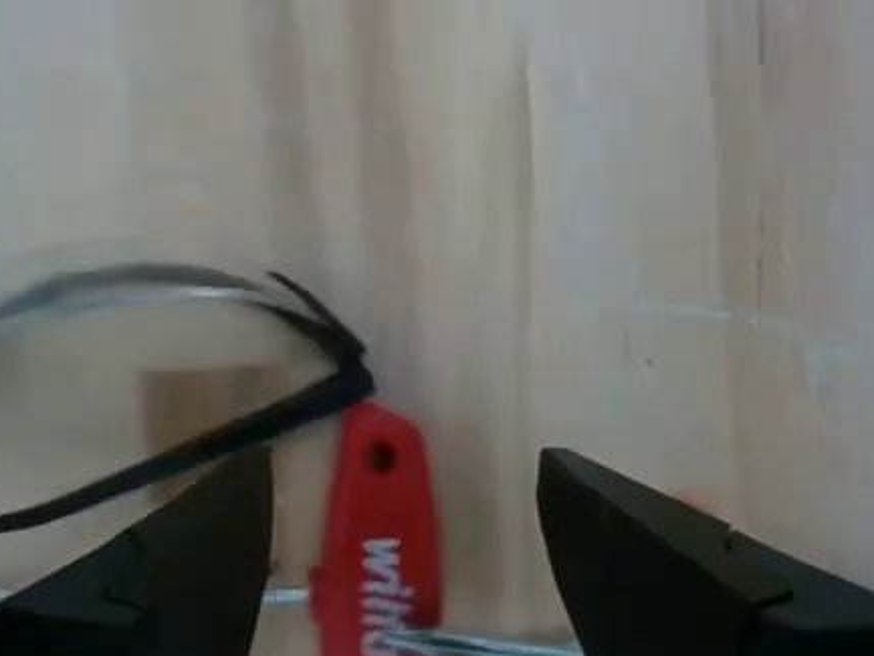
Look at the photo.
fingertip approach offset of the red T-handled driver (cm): 0.7
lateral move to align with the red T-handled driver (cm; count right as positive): -0.6
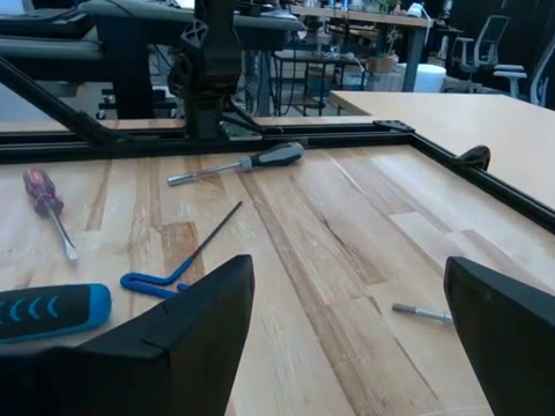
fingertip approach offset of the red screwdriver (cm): 27.4
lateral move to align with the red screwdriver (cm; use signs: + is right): -29.8
